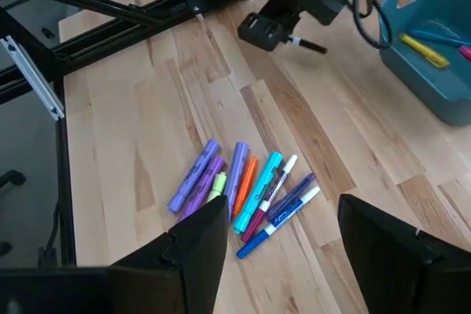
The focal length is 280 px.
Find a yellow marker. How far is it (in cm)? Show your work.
Position in the image: (438, 60)
Endpoints: (400, 35), (447, 66)
Apparent span = √((447 − 400)² + (66 − 35)²) = 56 px
Physical span ≈ 8.6 cm
Depth = focal length × physical span ÷ apparent span = 280 × 8.6 ÷ 56 = 43.0 cm
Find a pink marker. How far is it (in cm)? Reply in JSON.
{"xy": [468, 52], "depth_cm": 41.1}
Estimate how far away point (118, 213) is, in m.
0.42
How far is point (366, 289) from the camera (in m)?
0.08
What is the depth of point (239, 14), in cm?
55.7
